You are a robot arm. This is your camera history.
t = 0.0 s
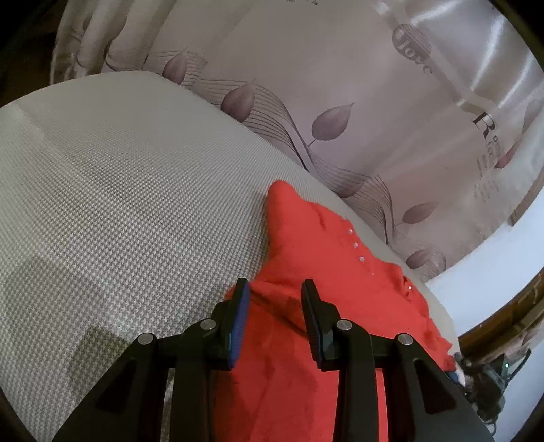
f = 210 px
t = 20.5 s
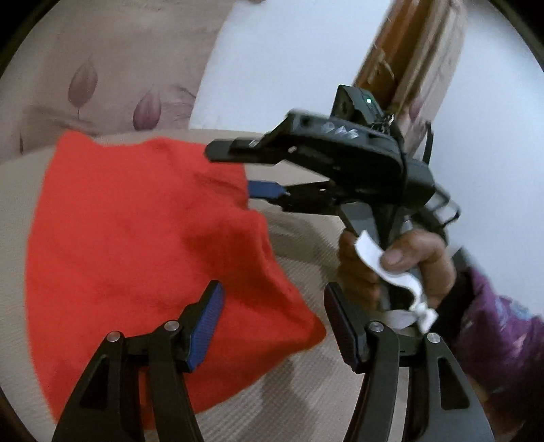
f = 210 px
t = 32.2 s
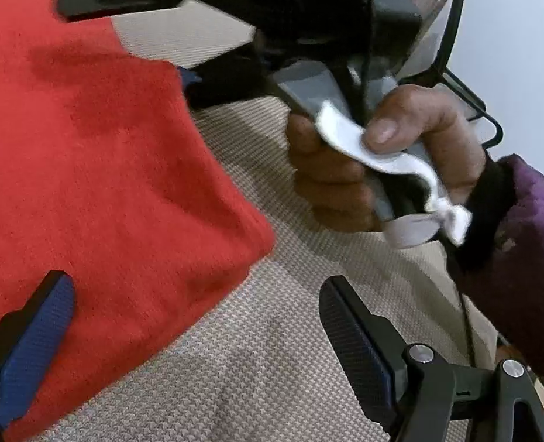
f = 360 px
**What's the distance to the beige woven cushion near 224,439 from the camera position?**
11.7 centimetres

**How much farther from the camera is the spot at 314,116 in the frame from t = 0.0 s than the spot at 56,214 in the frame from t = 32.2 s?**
19.3 centimetres

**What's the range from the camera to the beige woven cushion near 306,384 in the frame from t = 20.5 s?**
13.4 centimetres

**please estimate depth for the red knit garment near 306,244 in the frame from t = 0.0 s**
18.1 centimetres

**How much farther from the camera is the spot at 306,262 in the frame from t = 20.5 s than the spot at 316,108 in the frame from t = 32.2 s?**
8.2 centimetres

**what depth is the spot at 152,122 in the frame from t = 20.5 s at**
31.4 centimetres

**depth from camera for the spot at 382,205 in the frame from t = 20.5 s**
14.6 centimetres

